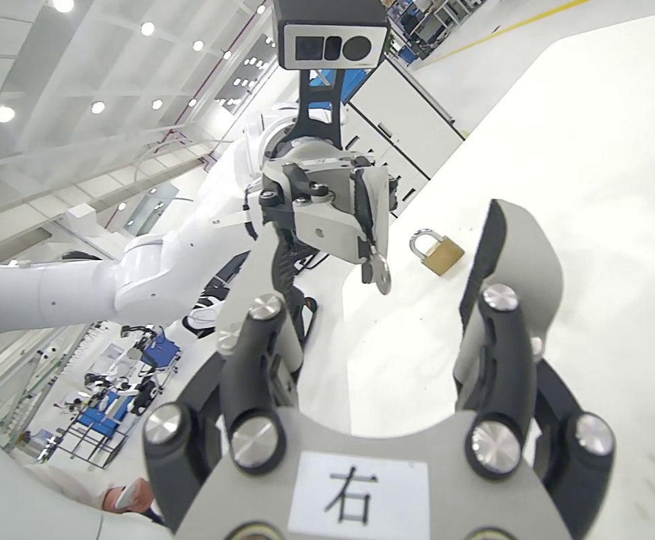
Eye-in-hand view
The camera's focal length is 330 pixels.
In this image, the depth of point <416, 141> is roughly 218.8 cm.
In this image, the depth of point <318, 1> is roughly 16.7 cm.
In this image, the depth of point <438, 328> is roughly 34.3 cm.
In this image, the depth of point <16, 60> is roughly 290.8 cm.
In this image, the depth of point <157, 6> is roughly 371.8 cm.
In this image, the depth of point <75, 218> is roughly 485.2 cm.
